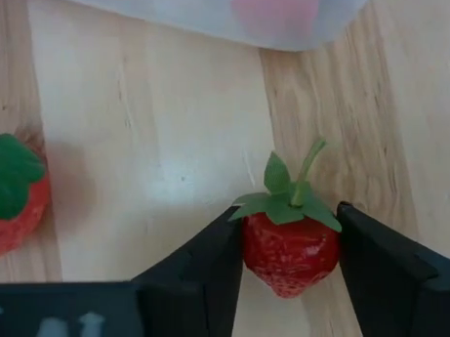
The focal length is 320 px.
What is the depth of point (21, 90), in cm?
12.3
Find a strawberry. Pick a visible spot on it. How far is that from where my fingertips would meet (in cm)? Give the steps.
Where the fingertips would meet: at (288, 220), depth ≈ 11.0 cm
Strawberry: at (291, 225), depth ≈ 9.5 cm
Forward = object depth - fingertip depth = 9.5 - 11.0 = -1.5 cm
Right of the fingertips ≈ 0.0 cm
Down from the fingertips ≈ -0.1 cm
Total distance = sqrt(forward^2 + right^2 + down^2) = sqrt((-1.5)^2 + 0.0^2 + (-0.1)^2) = 1.5 cm
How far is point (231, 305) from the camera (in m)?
0.082
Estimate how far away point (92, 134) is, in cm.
12.1
